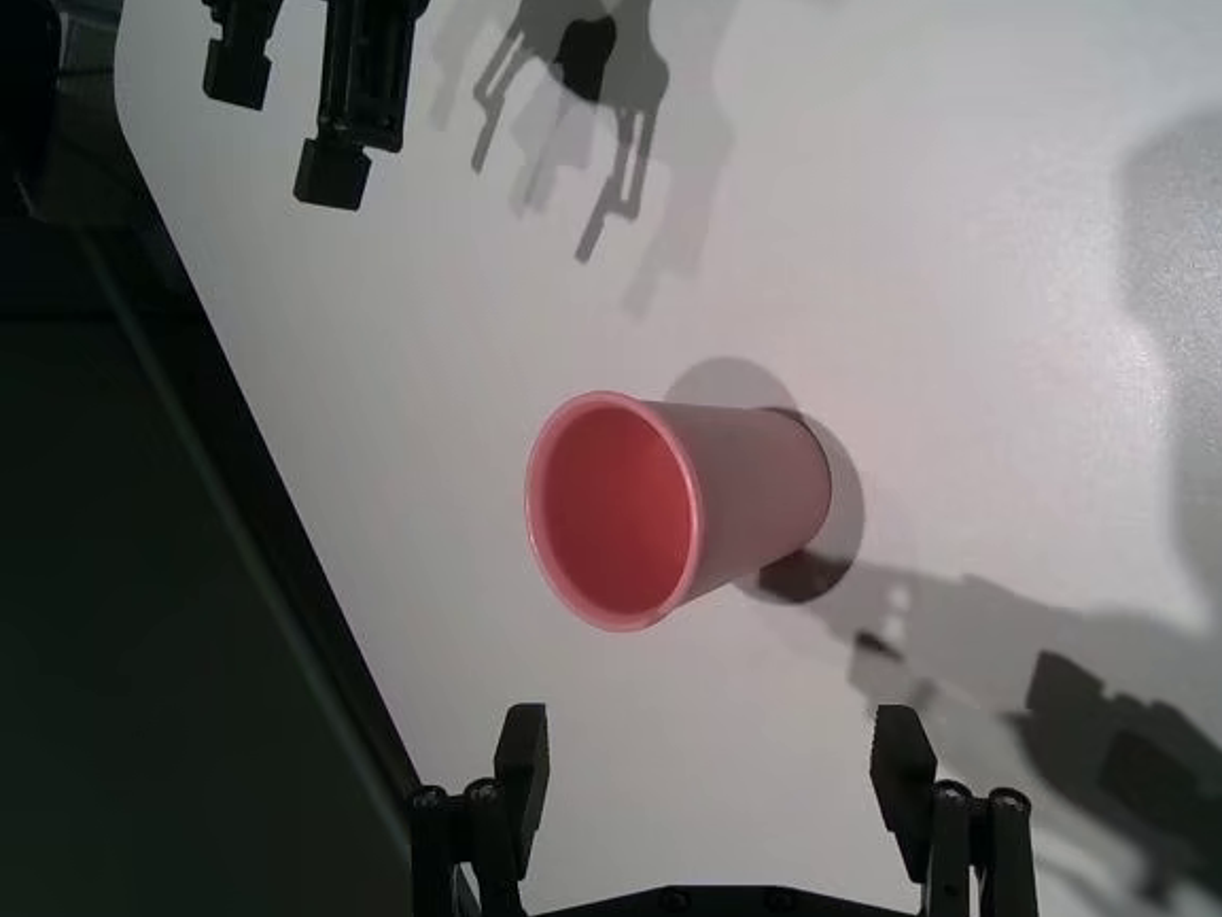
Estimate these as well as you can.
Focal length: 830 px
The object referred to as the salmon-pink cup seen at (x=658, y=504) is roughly 9.4 cm long.
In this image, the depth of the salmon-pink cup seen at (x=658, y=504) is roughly 28.4 cm.
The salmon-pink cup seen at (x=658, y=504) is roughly 6.0 cm across.
